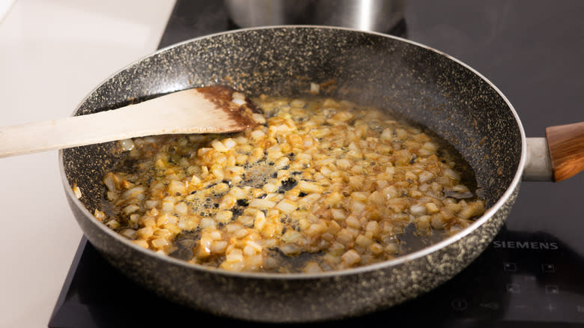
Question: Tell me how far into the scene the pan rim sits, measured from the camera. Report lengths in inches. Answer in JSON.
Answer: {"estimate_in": 15.3}

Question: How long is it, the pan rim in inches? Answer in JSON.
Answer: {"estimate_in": 9.4}

